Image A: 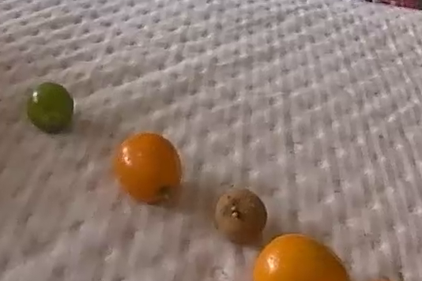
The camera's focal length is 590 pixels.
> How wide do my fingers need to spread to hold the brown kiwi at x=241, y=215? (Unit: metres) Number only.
0.024
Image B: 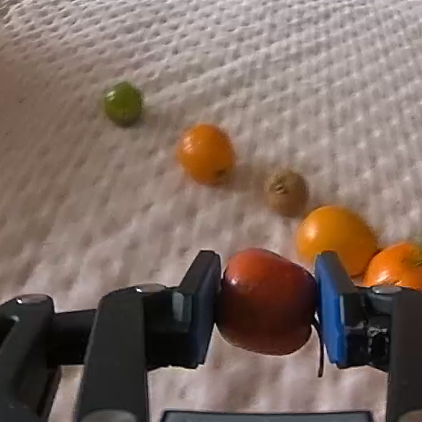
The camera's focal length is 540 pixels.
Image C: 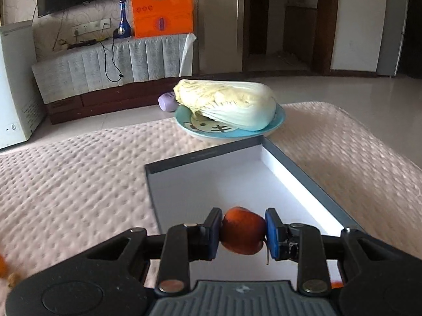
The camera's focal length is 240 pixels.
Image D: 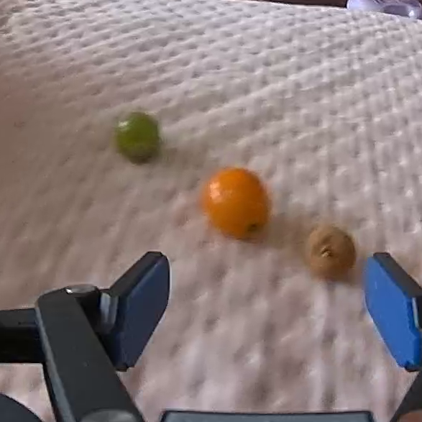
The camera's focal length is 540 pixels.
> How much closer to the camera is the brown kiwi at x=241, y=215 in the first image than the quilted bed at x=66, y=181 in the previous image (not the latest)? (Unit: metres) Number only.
0.055
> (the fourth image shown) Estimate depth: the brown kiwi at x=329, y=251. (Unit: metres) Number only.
0.232
